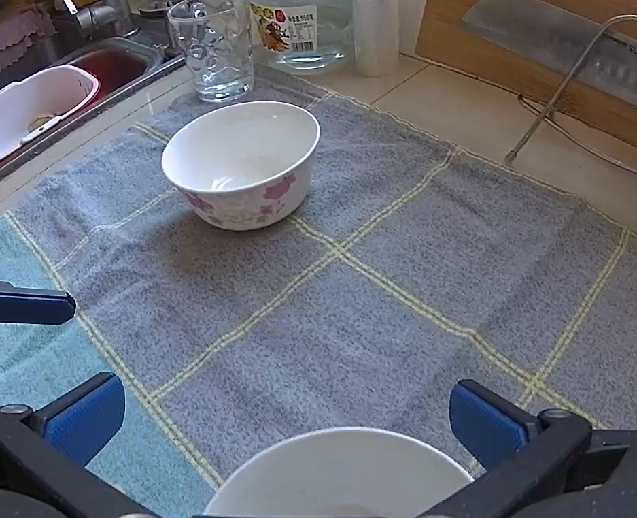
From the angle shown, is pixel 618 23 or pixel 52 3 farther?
pixel 52 3

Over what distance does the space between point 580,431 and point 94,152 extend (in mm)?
464

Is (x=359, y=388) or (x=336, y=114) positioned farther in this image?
(x=336, y=114)

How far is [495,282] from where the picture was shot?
1.014 ft

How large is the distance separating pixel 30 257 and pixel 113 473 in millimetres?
204

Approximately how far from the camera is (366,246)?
0.341 m

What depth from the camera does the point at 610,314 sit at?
0.937 feet

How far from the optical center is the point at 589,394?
0.826ft

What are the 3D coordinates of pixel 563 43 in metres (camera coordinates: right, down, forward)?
(0.184, -0.160, 0.323)

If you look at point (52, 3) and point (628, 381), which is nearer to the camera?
point (628, 381)

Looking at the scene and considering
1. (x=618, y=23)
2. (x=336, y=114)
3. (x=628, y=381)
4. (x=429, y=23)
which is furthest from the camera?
(x=336, y=114)

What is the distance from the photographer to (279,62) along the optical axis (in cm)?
51.6

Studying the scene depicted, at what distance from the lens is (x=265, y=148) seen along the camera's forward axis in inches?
15.07

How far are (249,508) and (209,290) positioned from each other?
0.573 feet

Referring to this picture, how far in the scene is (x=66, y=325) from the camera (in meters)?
0.308

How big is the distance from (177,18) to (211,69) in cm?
6.1

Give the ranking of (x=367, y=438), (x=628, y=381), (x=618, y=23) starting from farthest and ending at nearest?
(x=618, y=23)
(x=628, y=381)
(x=367, y=438)

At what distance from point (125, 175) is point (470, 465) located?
0.353 metres

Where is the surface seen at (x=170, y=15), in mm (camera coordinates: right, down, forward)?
(-138, -233, 431)

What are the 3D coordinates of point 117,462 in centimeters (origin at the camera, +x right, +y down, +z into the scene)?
(-10.8, 11.1, 24.5)

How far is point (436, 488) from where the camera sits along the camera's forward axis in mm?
172

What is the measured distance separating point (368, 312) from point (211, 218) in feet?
0.397

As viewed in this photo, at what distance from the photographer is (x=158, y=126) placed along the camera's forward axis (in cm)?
45.5
